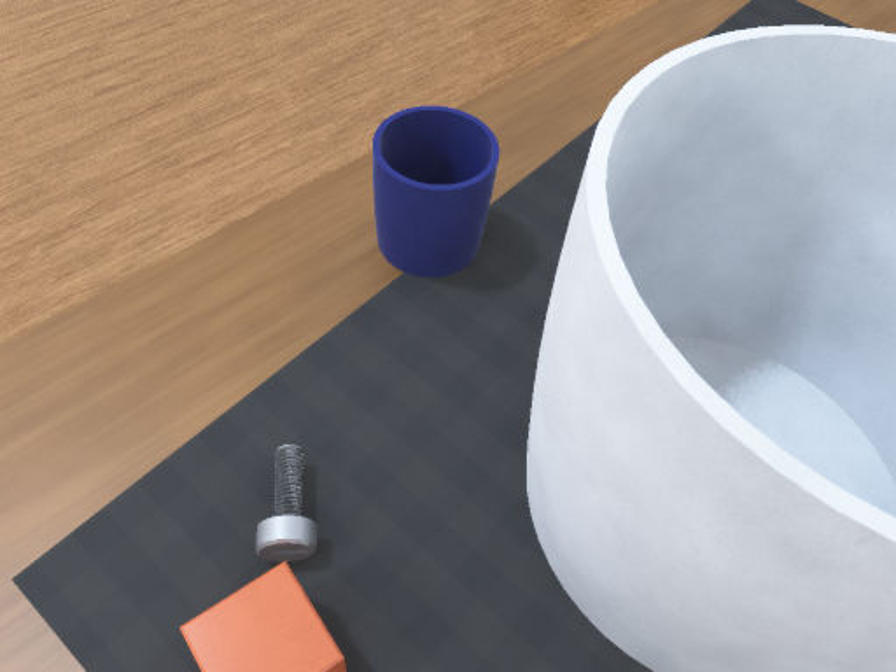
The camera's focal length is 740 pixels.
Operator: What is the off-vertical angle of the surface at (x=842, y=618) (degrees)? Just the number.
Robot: 1
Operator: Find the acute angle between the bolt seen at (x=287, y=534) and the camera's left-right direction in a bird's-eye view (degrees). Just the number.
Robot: 85
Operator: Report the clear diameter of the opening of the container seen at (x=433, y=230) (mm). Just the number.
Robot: 45
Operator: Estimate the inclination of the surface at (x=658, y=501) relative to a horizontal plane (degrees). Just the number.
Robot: 88
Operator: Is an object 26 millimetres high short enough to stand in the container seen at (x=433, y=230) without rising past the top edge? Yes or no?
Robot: yes
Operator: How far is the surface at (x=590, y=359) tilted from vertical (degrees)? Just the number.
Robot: 1
